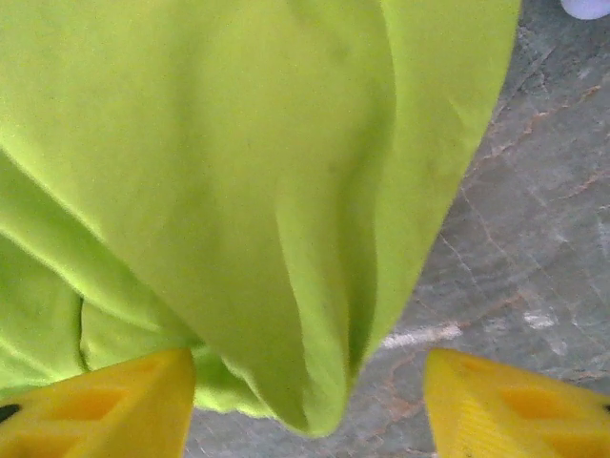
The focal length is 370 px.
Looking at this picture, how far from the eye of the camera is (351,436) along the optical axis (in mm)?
163

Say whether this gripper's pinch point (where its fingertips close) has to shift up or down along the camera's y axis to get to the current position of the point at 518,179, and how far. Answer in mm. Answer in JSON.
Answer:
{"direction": "up", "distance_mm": 51}

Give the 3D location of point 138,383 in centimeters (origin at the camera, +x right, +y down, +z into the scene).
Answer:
(-3.3, 3.0, 7.1)

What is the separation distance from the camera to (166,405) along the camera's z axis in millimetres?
77

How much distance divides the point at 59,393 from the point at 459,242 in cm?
12.2

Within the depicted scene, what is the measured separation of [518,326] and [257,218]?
0.342ft

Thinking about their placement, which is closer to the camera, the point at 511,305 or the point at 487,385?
the point at 487,385

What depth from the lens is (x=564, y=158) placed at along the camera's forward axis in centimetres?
12.0

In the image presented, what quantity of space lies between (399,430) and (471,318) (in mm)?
59

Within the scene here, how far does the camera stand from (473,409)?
0.222ft

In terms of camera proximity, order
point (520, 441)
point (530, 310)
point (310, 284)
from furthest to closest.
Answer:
point (530, 310)
point (310, 284)
point (520, 441)

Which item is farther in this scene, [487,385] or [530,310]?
[530,310]

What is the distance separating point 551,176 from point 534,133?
0.62 inches

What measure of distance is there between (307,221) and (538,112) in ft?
0.273

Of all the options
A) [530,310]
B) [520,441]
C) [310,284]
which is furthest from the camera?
[530,310]

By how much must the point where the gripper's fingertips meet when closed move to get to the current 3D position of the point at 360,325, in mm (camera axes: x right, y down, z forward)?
(16, -4, 22)

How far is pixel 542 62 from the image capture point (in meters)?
0.115

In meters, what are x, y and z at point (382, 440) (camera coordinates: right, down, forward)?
(0.032, 0.093, 0.160)

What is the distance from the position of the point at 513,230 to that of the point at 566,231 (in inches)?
0.66

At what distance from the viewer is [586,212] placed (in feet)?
0.401

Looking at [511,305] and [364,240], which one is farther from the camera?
[511,305]

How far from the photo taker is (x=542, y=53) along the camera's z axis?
0.114 metres

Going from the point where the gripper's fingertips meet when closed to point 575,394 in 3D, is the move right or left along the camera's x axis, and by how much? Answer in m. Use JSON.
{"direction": "right", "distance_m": 0.048}

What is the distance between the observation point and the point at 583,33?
111 mm

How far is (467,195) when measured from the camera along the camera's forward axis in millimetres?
129

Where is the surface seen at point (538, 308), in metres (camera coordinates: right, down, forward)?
(0.083, 0.030, 0.133)

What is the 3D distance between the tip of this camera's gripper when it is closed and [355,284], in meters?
0.029
